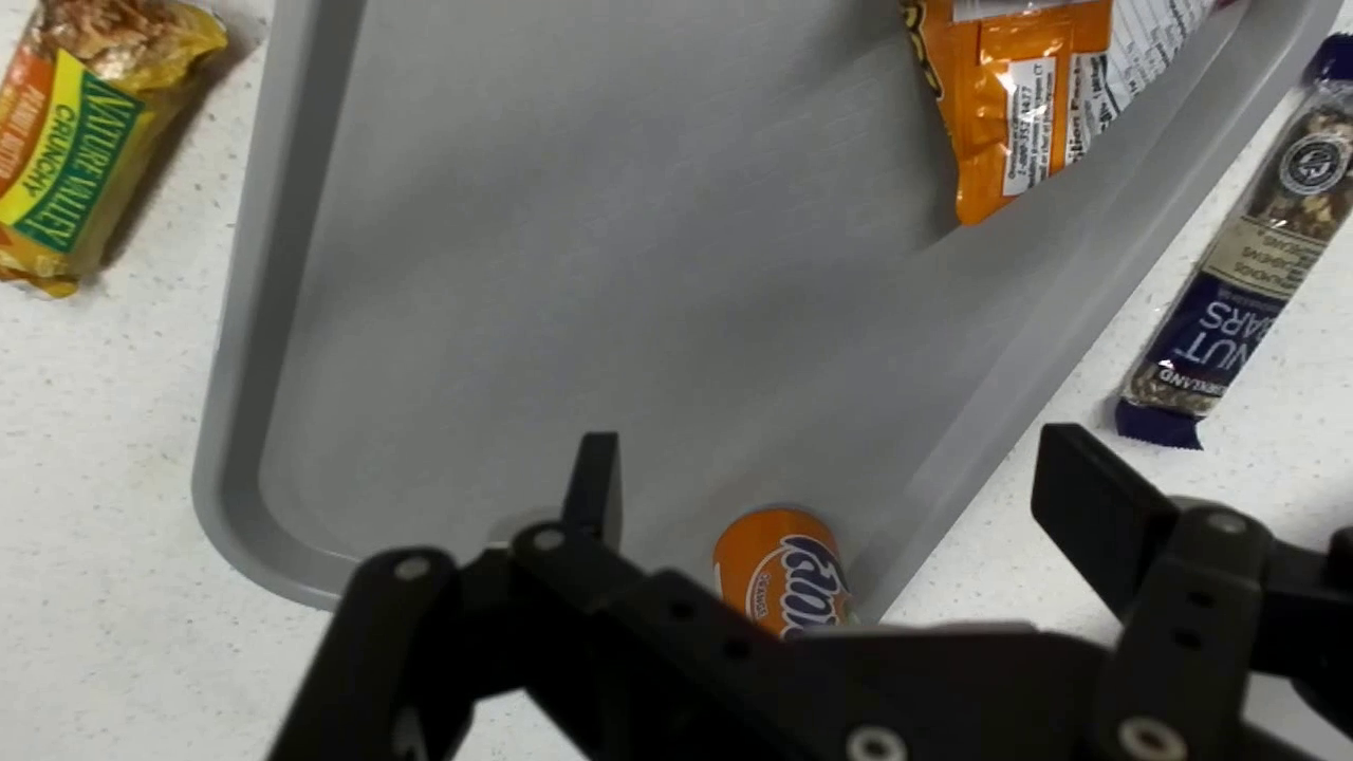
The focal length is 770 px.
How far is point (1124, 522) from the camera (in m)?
0.13
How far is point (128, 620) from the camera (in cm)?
37.5
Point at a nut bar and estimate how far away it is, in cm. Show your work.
Pixel: (1239, 270)
Endpoints: (1221, 225), (1305, 275)
Size in pixels = √((1305 - 1221)² + (275 - 225)²) = 98 px
Physical size ≈ 3.4 cm
Distance = focal length · physical size / size in pixels = 770 · 3.4 / 98 = 26.7 cm
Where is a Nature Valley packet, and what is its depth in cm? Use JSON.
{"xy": [79, 160], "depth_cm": 24.4}
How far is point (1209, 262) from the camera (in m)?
0.30
